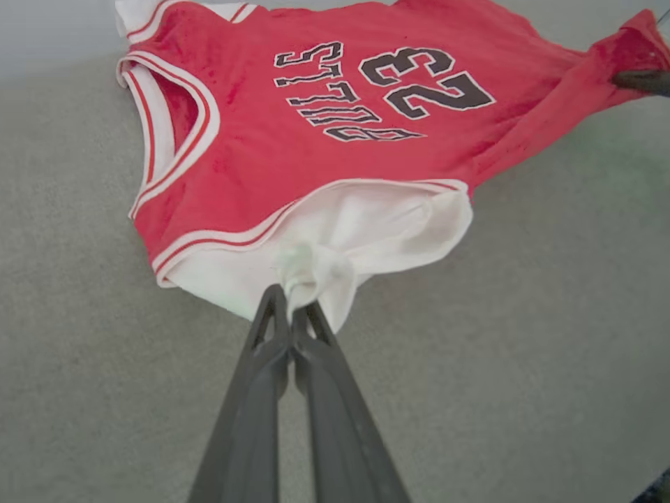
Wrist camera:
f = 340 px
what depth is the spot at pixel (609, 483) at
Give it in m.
Around 0.251 m.

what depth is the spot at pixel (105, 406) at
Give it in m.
Around 0.182 m.

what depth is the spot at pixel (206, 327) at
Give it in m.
Around 0.208 m.

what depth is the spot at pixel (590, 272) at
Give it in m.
Around 0.290 m.

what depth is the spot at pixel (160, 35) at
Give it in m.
Around 0.282 m.

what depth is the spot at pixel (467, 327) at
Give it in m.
Around 0.248 m.

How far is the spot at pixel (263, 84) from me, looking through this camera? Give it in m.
I'd say 0.275 m.

